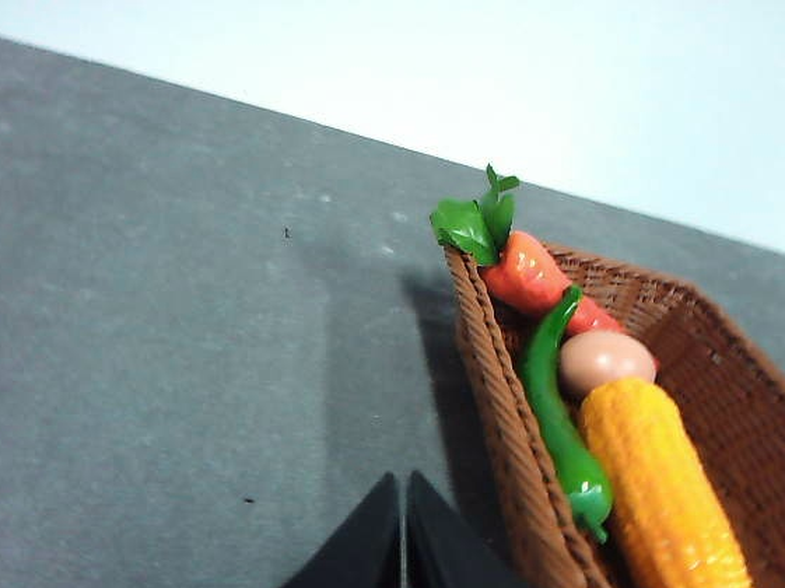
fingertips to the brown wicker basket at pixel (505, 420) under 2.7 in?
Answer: No.
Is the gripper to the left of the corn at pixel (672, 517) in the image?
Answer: Yes.
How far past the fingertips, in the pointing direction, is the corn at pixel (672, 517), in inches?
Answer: 4.4 in.
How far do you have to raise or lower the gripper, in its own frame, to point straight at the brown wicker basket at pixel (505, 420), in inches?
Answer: Down 2.0 in.
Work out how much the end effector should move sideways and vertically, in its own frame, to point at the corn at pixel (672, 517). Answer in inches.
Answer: Right 4.2 in, down 3.4 in.
